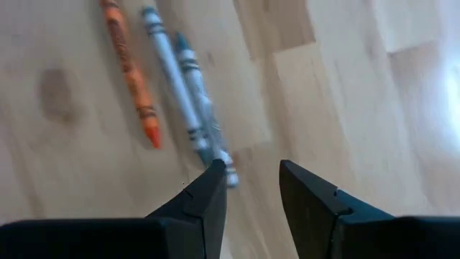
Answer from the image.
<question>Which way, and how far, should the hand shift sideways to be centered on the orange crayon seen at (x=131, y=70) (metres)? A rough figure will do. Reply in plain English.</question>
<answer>The sideways correction needed to align the end effector with the orange crayon seen at (x=131, y=70) is 0.07 metres to the left.</answer>
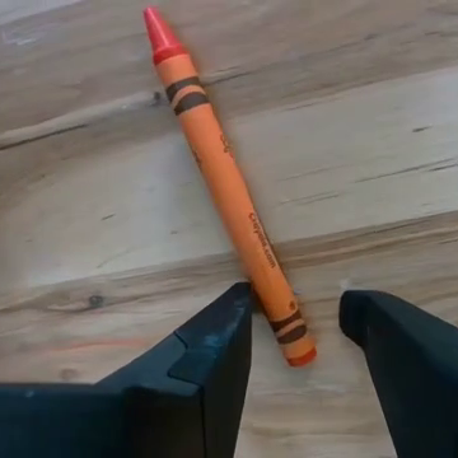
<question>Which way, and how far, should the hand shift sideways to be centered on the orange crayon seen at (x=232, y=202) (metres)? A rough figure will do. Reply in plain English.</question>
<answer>The sideways correction needed to align the end effector with the orange crayon seen at (x=232, y=202) is 0.02 metres to the left.</answer>
